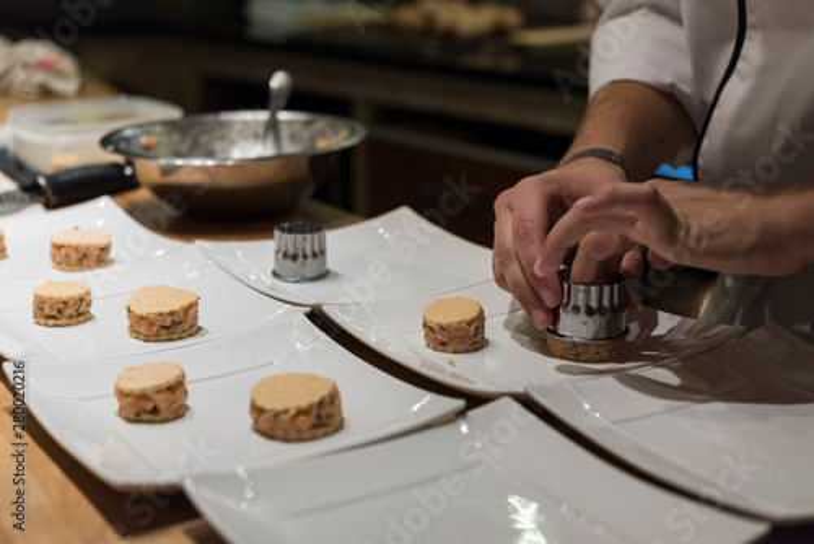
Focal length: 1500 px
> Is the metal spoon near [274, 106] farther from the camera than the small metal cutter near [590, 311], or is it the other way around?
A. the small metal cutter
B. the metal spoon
B
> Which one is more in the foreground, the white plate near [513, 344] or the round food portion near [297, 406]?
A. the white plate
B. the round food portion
B
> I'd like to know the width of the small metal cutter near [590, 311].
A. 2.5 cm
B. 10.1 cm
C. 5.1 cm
C
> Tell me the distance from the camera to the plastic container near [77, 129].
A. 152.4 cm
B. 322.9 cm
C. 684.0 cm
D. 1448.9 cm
A
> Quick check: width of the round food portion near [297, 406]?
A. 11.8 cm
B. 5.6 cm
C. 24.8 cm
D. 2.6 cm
B
